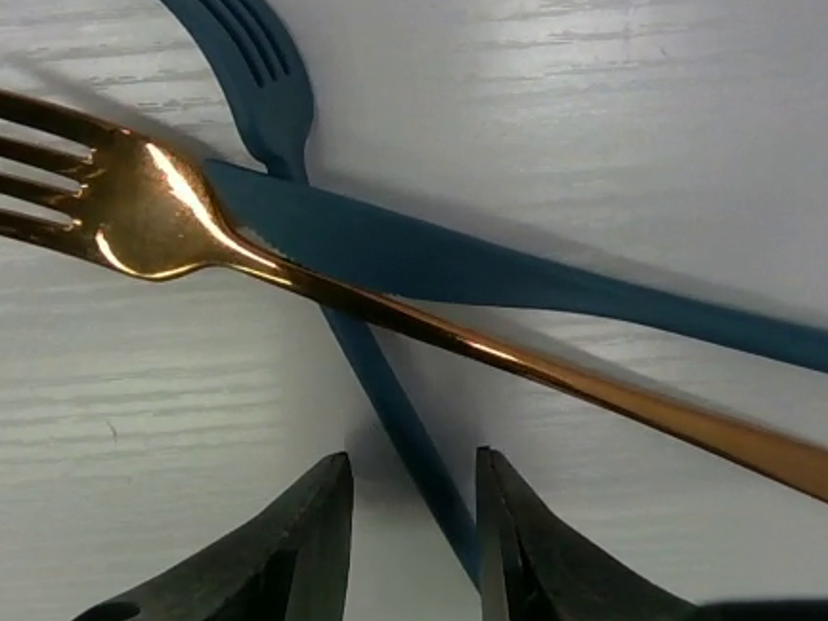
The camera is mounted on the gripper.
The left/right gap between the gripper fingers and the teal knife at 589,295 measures 0.033 m to the right.
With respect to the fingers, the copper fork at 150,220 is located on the left.
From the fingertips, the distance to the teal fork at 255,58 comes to 0.079 m.
